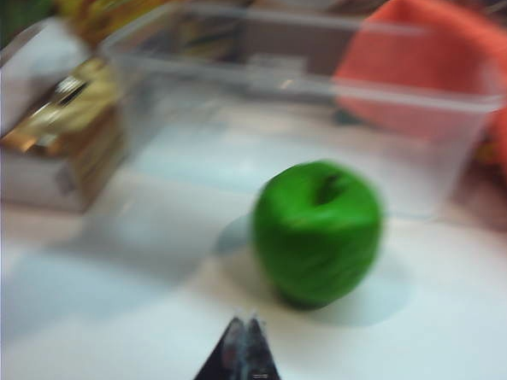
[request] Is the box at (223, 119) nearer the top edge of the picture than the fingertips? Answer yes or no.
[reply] Yes.
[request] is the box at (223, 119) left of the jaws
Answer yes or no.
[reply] Yes
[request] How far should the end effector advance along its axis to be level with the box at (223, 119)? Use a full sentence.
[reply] Projected onto the approach axis, the distance from the fingertips to the box at (223, 119) comes to 21 centimetres.
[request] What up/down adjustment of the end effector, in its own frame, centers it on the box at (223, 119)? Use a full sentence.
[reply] The up/down move of the end effector in its own frame that lines it up with the box at (223, 119) is 4 centimetres down.
